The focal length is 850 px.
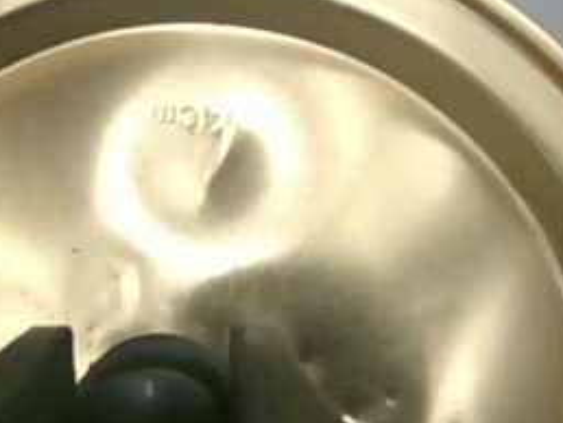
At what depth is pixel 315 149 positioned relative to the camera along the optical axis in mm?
143

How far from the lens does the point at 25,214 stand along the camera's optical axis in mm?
144

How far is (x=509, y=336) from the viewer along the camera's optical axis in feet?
0.47

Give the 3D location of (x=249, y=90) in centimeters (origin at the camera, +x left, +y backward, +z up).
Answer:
(0.6, -14.3, 2.1)

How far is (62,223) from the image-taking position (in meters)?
0.14

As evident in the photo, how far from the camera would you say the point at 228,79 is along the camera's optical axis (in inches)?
5.66

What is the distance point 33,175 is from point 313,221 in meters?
0.05

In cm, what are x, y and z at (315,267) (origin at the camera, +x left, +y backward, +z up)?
(-0.5, -14.2, -0.9)

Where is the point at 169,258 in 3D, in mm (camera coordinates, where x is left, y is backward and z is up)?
(19, -142, -8)

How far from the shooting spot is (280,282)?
0.466ft

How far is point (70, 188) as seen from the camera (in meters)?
0.14

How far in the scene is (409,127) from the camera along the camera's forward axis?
0.472ft

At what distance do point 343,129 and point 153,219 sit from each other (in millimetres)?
35

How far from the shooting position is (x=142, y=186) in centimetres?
14.3
